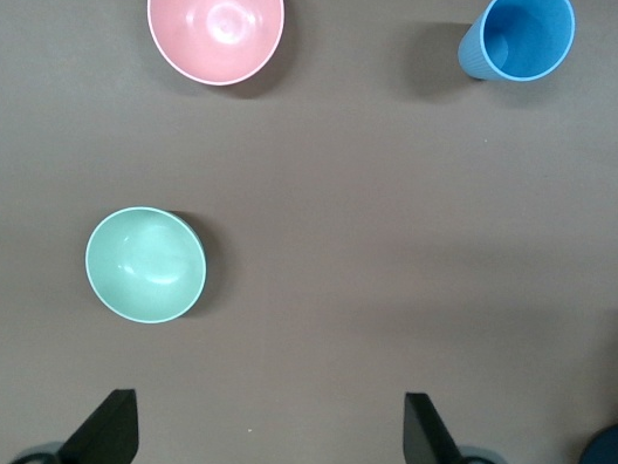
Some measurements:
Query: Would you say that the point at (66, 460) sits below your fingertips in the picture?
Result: yes
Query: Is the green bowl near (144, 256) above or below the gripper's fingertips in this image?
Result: above
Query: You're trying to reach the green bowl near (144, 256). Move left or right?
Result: left
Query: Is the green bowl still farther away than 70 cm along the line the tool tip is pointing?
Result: no
